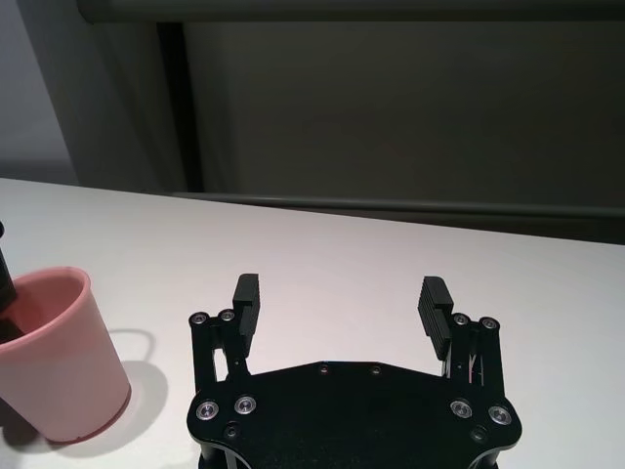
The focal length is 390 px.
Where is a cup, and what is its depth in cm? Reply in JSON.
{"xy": [54, 362], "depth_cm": 18.6}
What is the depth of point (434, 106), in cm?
82.8
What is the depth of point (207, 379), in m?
0.12
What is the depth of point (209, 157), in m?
0.97
